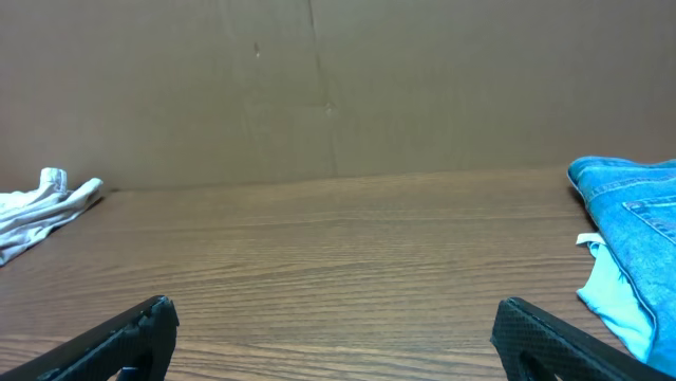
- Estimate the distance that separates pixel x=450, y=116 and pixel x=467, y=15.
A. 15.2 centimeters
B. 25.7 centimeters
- A
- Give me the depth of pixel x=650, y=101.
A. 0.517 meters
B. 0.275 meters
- A
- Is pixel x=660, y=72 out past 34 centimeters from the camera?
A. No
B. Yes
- B
